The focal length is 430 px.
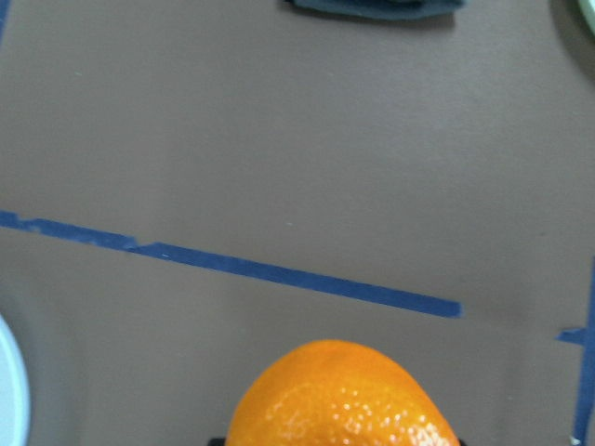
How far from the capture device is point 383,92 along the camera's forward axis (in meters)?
0.264

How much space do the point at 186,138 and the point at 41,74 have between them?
109mm

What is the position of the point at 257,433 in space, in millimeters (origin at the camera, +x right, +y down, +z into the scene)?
(-13, 70, 142)

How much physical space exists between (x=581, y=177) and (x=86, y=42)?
0.319 m

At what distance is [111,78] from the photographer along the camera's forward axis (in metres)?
0.278

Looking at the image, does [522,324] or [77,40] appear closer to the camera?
[522,324]

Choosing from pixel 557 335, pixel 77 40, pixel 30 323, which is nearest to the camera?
pixel 557 335

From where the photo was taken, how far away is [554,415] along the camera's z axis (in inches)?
9.25

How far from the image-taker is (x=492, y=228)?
250 mm

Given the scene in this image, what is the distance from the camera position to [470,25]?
0.265 m

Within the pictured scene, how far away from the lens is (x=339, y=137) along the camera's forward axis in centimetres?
26.3

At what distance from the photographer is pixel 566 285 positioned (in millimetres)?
243

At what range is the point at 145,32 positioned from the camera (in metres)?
0.280

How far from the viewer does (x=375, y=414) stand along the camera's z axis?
0.138 meters

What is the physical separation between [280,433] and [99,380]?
0.542ft

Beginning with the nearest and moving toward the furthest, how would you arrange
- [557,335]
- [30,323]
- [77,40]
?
1. [557,335]
2. [30,323]
3. [77,40]

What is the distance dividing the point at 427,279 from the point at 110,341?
192 millimetres

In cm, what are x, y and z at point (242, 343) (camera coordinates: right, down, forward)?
(-3.3, 7.2, 25.2)

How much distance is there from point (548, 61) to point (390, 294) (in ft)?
0.556

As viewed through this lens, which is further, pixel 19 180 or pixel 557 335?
pixel 19 180

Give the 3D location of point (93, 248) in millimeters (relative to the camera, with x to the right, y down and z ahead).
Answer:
(-127, 17, 266)

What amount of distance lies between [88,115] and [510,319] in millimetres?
285
